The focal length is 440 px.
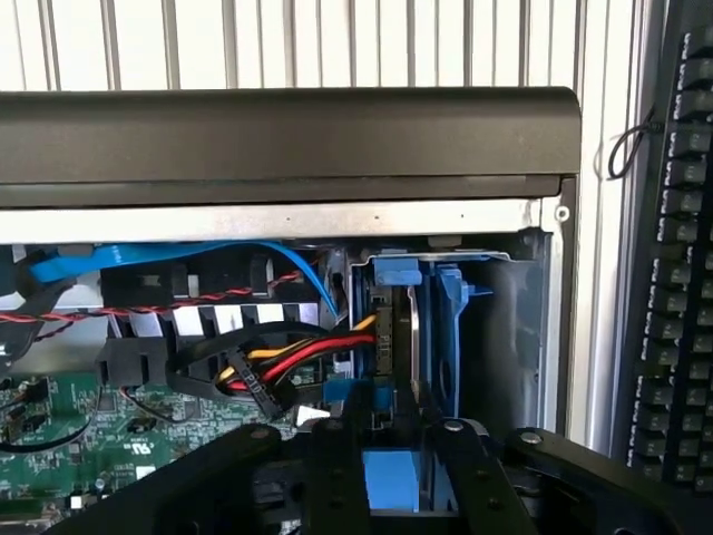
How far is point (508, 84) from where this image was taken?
1.013 feet

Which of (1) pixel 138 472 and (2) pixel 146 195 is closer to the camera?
(2) pixel 146 195

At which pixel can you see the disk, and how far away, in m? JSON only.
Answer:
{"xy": [416, 336], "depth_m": 0.170}

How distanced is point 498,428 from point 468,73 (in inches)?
9.33

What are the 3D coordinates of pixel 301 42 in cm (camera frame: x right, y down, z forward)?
(-3.8, -15.7, 29.9)

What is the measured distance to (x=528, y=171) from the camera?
14.2 cm

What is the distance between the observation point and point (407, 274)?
154 millimetres

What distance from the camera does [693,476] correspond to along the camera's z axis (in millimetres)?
316

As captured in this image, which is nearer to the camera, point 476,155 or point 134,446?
point 476,155

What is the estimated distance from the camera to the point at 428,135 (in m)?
0.139

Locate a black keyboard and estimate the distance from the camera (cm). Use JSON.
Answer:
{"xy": [673, 278], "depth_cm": 29.3}

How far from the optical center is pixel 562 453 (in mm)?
95

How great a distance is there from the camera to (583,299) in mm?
331

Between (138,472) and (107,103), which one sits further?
(138,472)

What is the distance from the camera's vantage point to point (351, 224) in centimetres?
14.3

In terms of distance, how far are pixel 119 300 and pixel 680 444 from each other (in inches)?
14.81

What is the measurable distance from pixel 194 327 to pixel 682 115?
0.331 m

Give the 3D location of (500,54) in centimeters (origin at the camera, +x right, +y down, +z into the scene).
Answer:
(10.2, -15.3, 30.6)

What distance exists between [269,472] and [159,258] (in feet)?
0.299
